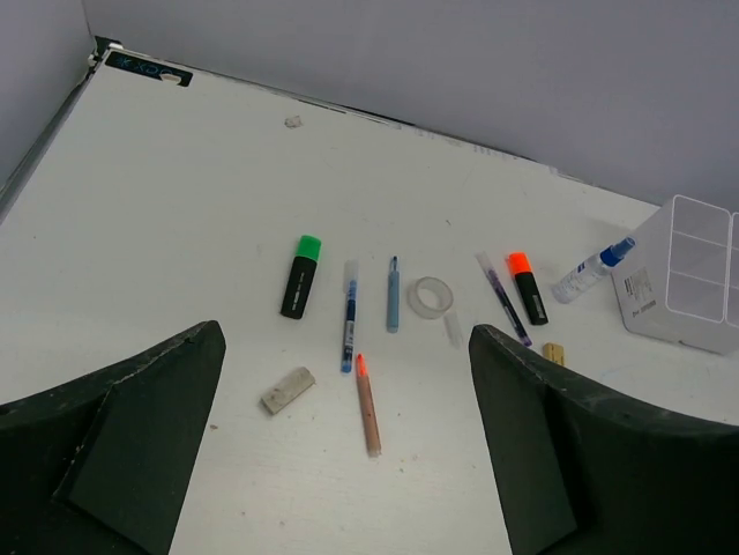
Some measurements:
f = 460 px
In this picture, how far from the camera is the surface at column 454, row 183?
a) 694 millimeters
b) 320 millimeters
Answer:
a
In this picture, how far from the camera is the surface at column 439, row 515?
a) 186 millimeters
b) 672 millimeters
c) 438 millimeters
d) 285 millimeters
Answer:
c
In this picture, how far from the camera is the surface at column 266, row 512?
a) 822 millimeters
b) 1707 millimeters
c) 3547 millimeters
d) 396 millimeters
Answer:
d
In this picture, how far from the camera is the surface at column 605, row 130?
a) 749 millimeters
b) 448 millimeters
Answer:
a
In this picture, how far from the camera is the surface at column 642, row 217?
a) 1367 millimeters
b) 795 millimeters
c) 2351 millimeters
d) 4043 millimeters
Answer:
b
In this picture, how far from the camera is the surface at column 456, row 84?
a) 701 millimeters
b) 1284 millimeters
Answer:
a
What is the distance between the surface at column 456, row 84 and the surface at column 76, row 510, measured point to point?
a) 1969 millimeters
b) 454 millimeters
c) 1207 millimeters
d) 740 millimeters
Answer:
d
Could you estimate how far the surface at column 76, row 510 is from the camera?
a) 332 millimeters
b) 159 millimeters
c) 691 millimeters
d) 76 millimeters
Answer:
d
